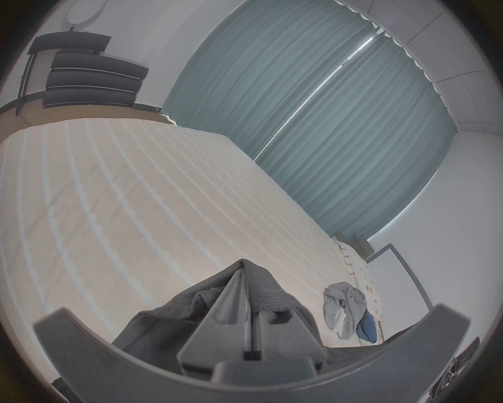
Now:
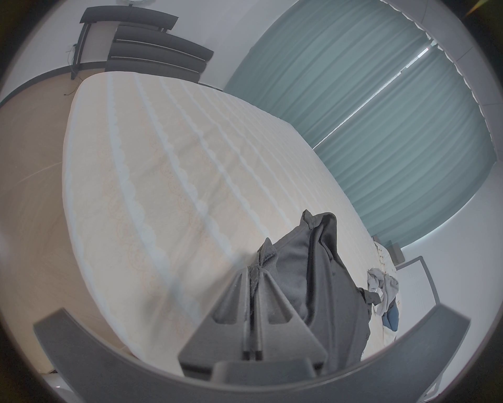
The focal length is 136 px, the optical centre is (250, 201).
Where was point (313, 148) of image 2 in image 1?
[254, 158]
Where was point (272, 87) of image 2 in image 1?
[209, 97]
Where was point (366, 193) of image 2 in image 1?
[318, 194]
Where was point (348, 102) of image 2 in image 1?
[288, 103]
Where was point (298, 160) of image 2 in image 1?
[210, 181]
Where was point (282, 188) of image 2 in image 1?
[147, 241]
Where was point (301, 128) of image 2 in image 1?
[241, 137]
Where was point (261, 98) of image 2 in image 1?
[199, 111]
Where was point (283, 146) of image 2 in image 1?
[187, 168]
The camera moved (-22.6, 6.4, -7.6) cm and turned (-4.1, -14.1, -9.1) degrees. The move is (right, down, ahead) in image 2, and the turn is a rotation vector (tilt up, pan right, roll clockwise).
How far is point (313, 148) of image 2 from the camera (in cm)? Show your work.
Same point in image 1: (254, 158)
Lens distortion: too large to triangulate
Estimated depth ≈ 140.5 cm
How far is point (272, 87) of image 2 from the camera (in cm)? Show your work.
Same point in image 1: (209, 97)
Lens distortion: too large to triangulate
Estimated depth ≈ 137.7 cm
